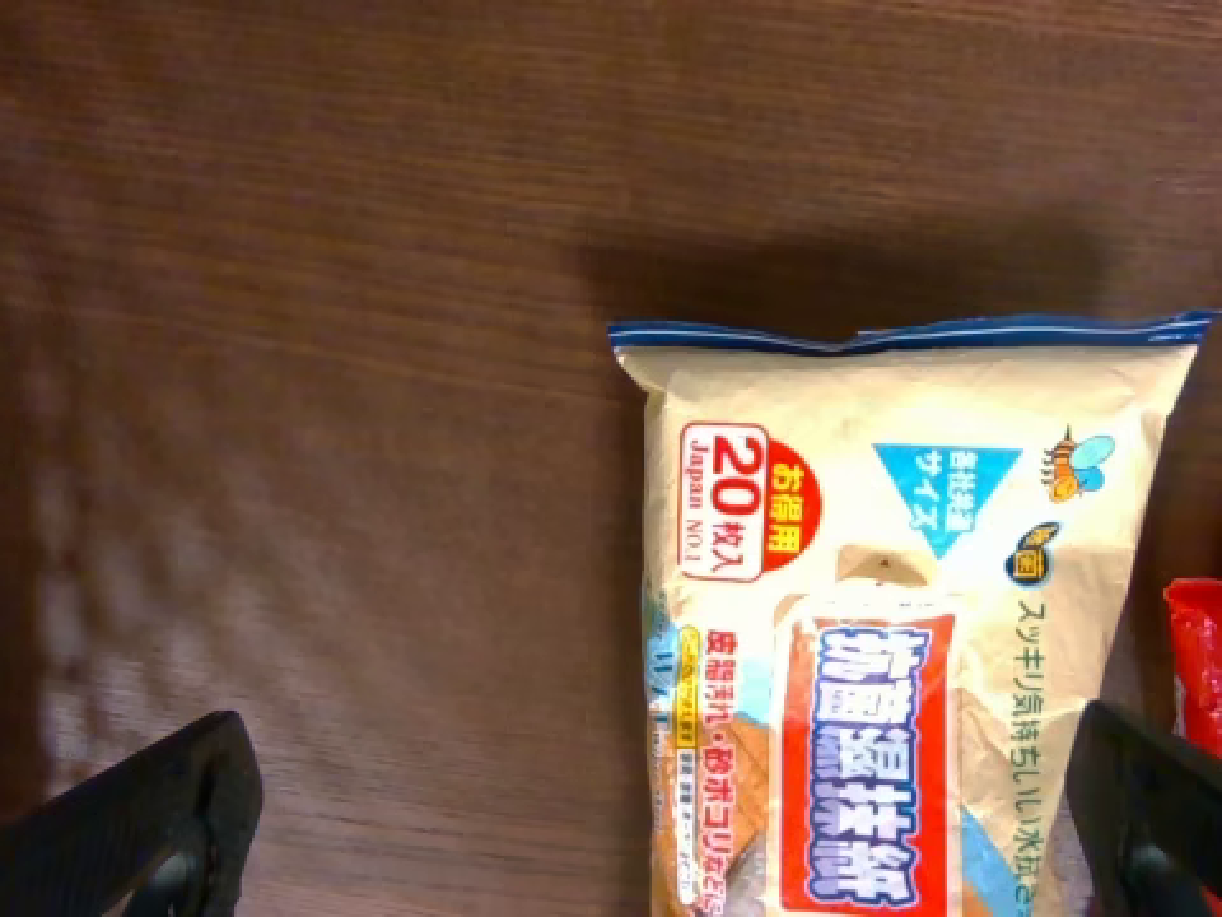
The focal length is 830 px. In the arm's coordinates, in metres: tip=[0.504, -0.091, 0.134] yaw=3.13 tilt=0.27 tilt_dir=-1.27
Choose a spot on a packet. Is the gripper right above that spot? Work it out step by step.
Packet: pixel (902, 472)
Where the gripper would land: (704, 515)
Gap right in the picture ≈ 0.046 m
Gap up in the picture ≈ 0.012 m
Picture right, in the arm's axes = (cos(yaw), sin(yaw)) = (cos(3.13), sin(3.13)) = (-1.000, 0.012)
Picture up, in the arm's axes = (-sin(yaw), cos(yaw)) = (-0.012, -1.000)
Move = gap right × picture right + gap up × picture up = 0.046 × (-1.000, 0.012) + 0.012 × (-0.012, -1.000) = (-0.046, -0.011) m
Target = tip + move = (0.504, -0.091) + (-0.046, -0.011) = (0.458, -0.102) m
Distance to move = √((-0.046)² + (-0.011)²) = 0.047 m
Lined up (within 0.02 m)? 0.047 ≥ 0.02, so no
